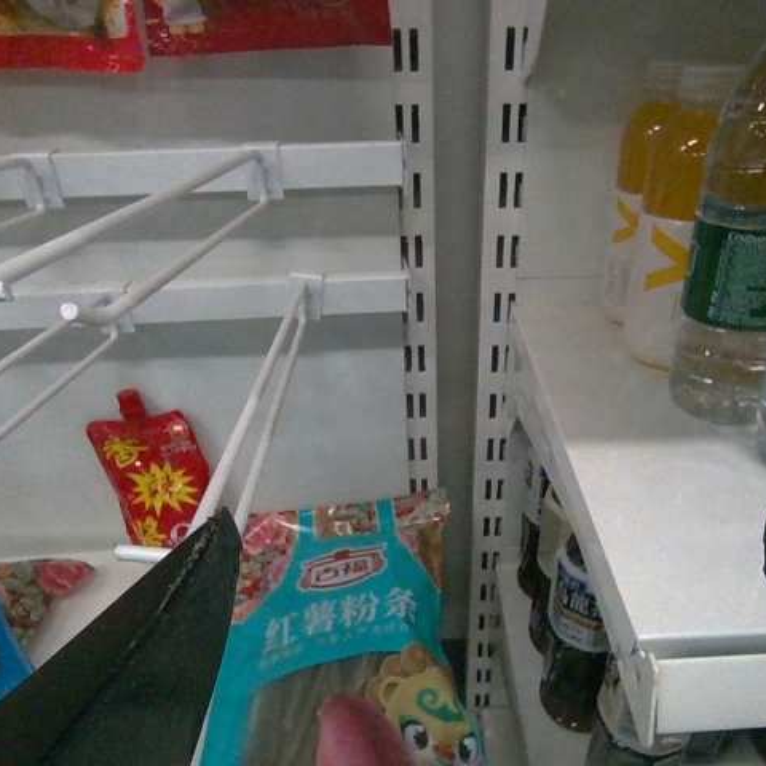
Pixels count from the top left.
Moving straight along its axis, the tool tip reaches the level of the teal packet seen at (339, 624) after 10in.
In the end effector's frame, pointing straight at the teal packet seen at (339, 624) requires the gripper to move down.
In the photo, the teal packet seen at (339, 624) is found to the left of the gripper.
